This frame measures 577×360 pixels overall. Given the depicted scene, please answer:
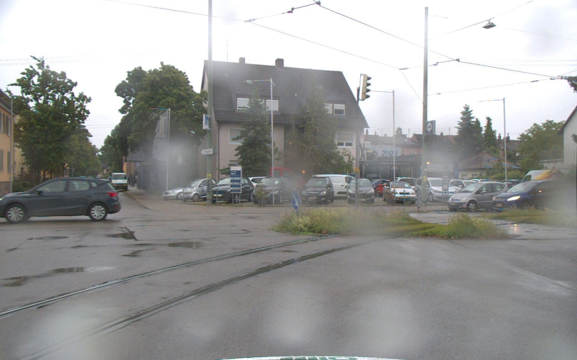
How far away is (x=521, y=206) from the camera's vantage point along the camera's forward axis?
21.3 m

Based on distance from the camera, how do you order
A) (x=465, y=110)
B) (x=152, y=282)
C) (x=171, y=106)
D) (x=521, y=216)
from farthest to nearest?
1. (x=465, y=110)
2. (x=171, y=106)
3. (x=521, y=216)
4. (x=152, y=282)

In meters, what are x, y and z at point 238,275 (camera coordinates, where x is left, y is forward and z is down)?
(0.86, 7.62, 1.48)

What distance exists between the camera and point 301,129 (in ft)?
163

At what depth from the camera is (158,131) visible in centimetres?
3909

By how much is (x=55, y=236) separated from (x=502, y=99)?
99.0ft

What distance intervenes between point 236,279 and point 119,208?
11312 mm

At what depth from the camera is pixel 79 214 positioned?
55.5 feet

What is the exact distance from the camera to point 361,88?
22.3 meters

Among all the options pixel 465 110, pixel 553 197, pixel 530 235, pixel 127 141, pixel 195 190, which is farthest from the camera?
pixel 465 110

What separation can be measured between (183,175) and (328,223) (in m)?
53.0

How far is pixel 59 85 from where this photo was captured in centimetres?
4472

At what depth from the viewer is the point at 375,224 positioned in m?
15.2

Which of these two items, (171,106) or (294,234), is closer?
(294,234)

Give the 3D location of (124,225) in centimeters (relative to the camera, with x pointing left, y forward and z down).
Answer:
(539, 1550, 146)

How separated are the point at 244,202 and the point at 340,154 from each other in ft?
59.8

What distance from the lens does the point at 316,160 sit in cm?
4602

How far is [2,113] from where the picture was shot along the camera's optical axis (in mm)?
35588

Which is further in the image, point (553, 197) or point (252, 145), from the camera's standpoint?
point (252, 145)

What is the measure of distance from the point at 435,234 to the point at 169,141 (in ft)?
97.8

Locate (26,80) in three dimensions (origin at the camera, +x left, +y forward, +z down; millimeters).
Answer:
(25949, 47160, -8919)

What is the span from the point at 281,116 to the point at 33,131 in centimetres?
2404

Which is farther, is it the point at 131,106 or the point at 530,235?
the point at 131,106
